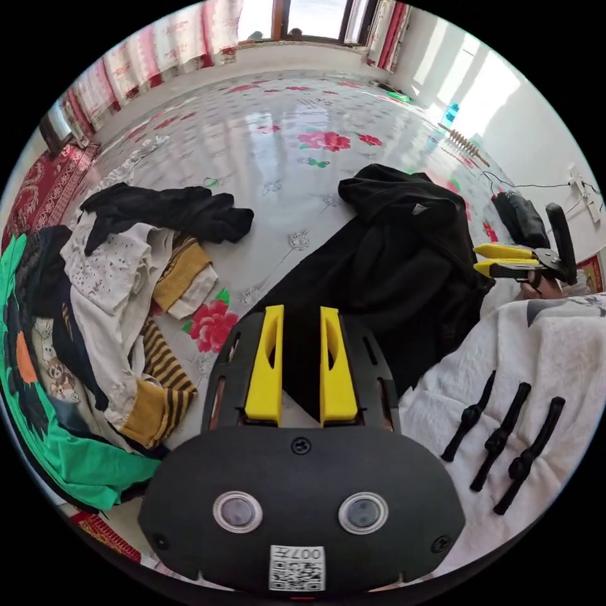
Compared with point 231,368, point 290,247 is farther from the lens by 0.192 meters.
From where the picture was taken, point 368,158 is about 0.344 meters away.
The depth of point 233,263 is 0.257 meters.
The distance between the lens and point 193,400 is 0.210 meters.
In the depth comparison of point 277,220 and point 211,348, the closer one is point 211,348.
